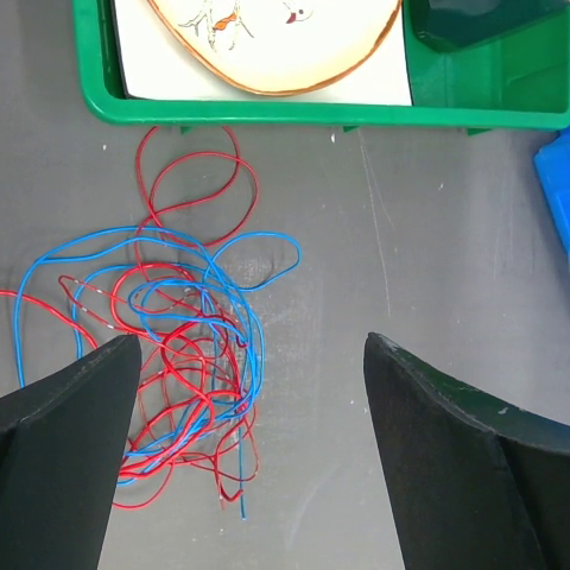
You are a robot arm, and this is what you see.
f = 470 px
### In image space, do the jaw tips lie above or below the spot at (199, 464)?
In the image, the jaw tips are above the spot at (199, 464).

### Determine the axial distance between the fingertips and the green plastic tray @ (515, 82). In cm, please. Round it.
31 cm or so.

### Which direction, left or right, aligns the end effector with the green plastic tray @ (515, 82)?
I'm going with right.

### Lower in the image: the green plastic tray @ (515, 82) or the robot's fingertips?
The robot's fingertips are lower in the image.

